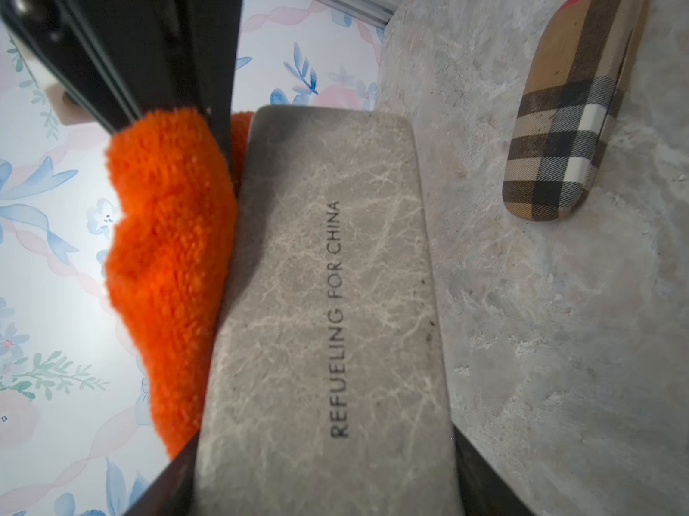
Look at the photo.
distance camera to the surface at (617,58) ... 21.0cm
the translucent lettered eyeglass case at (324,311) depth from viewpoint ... 8.2cm
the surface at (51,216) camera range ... 48.1cm
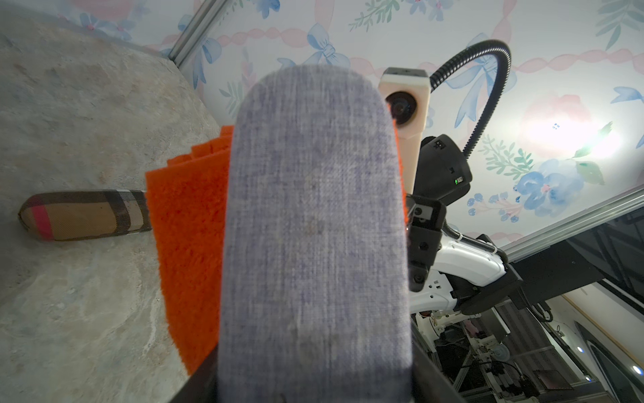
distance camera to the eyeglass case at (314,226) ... 6.7cm
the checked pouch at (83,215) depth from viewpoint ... 27.3cm
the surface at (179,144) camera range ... 50.7cm
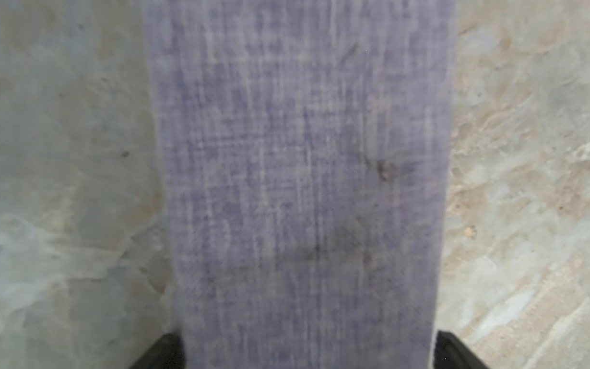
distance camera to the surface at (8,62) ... 6.9cm
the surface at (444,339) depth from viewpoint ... 8.7cm
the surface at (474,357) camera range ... 8.0cm
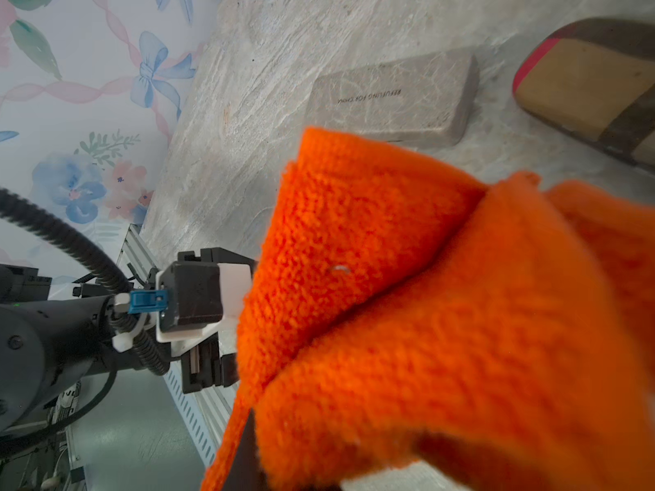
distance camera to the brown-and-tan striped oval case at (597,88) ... 19.4cm
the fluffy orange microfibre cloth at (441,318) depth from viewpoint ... 6.4cm
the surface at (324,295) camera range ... 7.2cm
